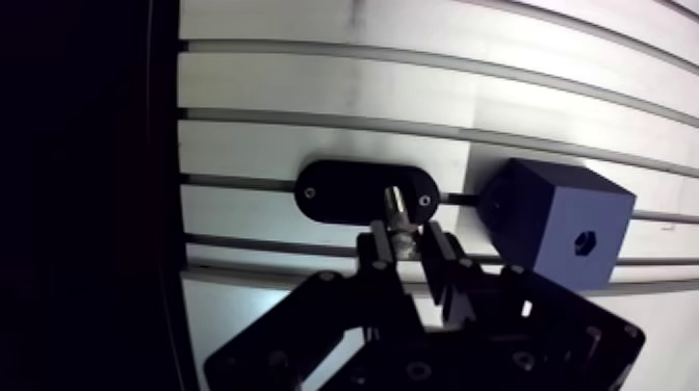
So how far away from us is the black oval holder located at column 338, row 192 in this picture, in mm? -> 273 mm
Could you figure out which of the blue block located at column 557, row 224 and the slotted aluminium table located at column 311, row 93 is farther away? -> the slotted aluminium table
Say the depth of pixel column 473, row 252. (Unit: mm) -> 308 mm
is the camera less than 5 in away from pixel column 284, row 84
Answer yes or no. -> no
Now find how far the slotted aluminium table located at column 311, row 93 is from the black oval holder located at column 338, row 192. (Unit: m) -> 0.071 m
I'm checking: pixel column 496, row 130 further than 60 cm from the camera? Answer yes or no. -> no
